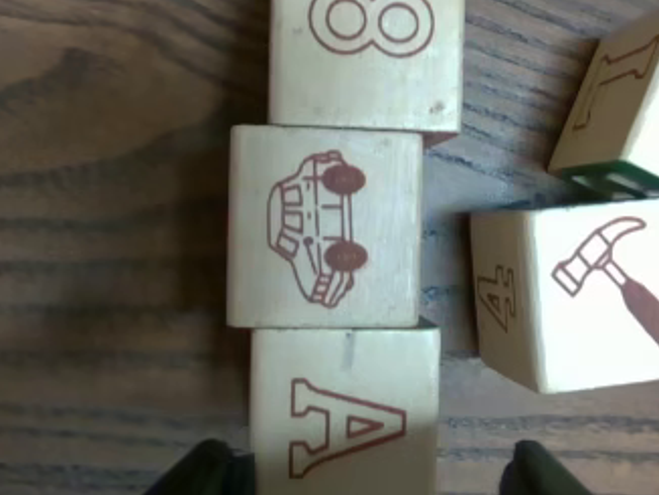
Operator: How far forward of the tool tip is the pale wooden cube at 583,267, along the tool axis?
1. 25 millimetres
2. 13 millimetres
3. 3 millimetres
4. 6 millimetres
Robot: 1
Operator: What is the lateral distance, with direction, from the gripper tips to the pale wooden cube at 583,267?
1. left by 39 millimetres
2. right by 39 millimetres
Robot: 2
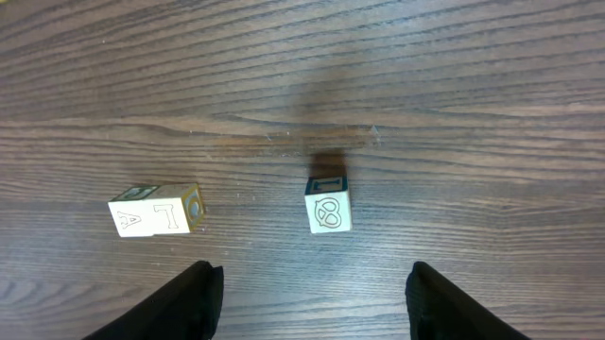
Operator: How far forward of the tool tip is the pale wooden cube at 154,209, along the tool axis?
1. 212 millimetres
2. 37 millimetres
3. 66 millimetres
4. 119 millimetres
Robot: 4
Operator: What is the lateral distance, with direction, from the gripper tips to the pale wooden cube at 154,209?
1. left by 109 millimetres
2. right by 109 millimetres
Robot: 1
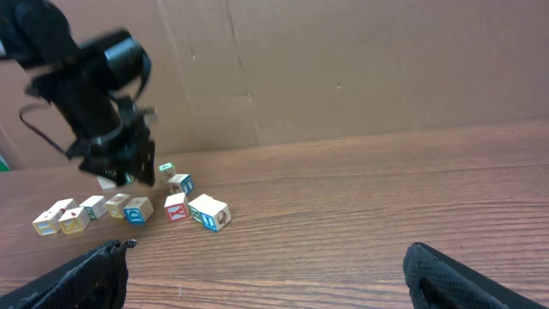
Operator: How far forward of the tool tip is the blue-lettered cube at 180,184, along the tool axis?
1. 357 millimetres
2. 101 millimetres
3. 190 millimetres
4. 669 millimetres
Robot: 1
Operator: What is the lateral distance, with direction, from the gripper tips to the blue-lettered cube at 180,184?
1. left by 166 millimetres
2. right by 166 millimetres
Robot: 1
